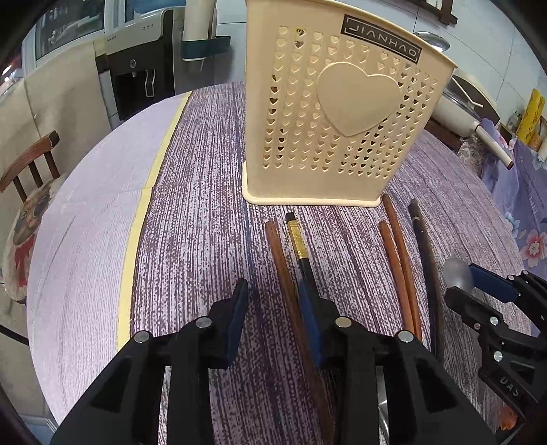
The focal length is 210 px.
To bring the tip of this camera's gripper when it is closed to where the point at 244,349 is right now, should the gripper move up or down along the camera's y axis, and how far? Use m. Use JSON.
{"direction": "down", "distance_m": 0.033}

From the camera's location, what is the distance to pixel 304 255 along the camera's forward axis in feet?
0.459

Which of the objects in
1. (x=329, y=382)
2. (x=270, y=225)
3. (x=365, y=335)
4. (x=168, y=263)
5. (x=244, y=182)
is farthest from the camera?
(x=244, y=182)

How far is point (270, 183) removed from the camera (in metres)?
0.156

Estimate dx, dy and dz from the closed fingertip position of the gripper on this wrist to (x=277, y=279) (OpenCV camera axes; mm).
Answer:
(2, -3, 2)

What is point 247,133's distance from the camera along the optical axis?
123 mm

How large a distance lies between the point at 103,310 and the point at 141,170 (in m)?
0.144

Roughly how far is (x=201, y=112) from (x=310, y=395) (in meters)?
0.351

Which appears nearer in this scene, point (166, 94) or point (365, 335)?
point (365, 335)

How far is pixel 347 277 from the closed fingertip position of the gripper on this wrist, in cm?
5.2

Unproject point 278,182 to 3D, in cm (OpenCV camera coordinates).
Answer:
(0.4, -3.5, 15.5)

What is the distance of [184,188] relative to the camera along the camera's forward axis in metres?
0.171

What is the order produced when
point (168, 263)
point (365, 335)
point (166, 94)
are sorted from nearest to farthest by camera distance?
point (365, 335)
point (168, 263)
point (166, 94)

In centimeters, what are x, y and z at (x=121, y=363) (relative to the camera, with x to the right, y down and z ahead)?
(-5.6, 4.9, 4.9)

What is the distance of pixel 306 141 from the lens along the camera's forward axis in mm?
127

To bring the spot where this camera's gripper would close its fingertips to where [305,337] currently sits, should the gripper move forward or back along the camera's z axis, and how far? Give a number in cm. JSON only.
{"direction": "back", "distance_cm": 1.9}

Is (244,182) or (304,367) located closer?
(304,367)

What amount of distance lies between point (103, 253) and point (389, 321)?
0.220 meters

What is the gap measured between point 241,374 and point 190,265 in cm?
7.6

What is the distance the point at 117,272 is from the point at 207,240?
0.075 meters

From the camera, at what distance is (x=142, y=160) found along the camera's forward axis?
19.2 cm

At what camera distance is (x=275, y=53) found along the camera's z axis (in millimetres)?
76

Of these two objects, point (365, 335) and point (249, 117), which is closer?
point (365, 335)

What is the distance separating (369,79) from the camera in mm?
86

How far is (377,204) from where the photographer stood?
182 millimetres

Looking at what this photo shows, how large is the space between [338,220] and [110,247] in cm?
18.8

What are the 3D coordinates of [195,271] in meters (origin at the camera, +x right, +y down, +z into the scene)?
(-0.052, 0.028, 0.128)
